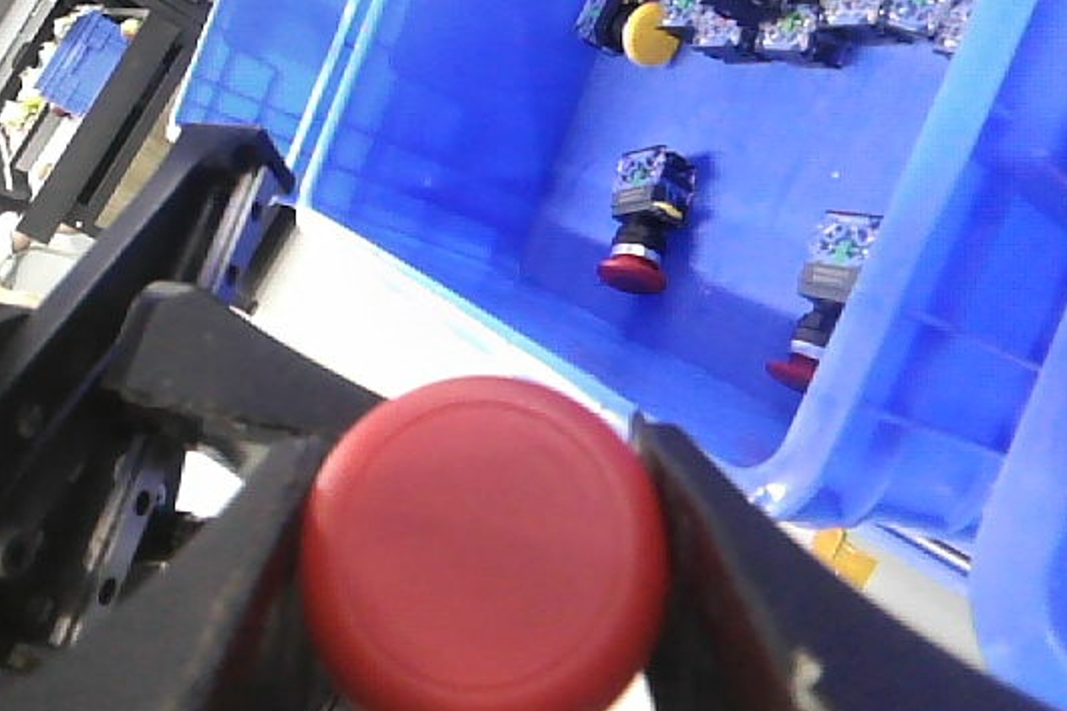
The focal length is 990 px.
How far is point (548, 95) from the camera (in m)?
0.659
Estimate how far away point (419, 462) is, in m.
0.097
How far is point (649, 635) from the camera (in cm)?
9.1
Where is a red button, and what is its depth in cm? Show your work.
Position in the image: (486, 550)
Opposite edges: (302, 559), (667, 559)
Apparent span = 667 − 302 = 365 px
Real span ≈ 3.4 cm
Depth = focal length × real span / apparent span = 990 × 3.4 / 365 = 9.2 cm
